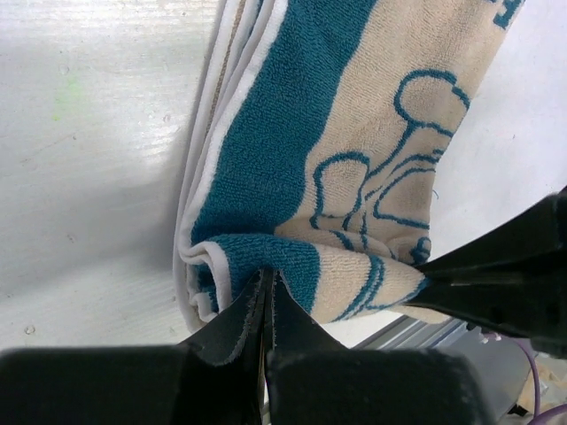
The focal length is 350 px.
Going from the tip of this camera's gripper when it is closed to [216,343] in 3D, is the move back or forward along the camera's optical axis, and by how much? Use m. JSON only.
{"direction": "back", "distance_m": 0.075}

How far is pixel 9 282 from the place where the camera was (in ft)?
0.460

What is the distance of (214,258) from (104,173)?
6.5 centimetres

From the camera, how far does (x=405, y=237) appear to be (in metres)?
0.234

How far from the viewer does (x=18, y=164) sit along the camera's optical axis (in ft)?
0.421

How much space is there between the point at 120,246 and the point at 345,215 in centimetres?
12.4

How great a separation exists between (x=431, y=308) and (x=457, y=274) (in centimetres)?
2.4

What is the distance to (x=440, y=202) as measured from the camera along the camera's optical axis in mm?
320

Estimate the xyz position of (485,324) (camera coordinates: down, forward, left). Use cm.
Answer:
(5.1, 16.1, -9.2)

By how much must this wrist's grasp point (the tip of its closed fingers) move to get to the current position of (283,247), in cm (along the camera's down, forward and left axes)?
(-1.1, -0.1, -0.6)

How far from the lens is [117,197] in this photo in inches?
6.03

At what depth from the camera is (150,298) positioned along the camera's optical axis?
18.1cm

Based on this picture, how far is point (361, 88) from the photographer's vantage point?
7.38 inches

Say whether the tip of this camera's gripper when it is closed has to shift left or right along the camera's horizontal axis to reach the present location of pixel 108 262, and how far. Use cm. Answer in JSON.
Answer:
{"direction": "left", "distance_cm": 7.7}

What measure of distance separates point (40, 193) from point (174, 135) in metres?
0.059

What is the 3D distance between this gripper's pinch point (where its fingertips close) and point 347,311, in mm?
48

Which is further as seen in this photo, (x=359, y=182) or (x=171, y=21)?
(x=359, y=182)

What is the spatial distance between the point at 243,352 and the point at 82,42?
0.420ft

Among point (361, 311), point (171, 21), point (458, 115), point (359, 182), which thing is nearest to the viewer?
point (171, 21)

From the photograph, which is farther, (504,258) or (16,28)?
(504,258)

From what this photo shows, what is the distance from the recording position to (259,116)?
16.1 cm

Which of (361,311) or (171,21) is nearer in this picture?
(171,21)

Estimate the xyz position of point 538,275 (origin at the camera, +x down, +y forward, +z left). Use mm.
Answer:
(24, 135, -98)

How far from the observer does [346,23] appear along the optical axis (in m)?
0.168

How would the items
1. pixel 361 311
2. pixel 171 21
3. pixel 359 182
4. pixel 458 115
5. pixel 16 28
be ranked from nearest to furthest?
1. pixel 16 28
2. pixel 171 21
3. pixel 361 311
4. pixel 359 182
5. pixel 458 115

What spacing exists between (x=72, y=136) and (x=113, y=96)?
2.3 cm

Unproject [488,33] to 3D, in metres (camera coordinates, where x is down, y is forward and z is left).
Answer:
(-0.117, 0.220, -0.128)
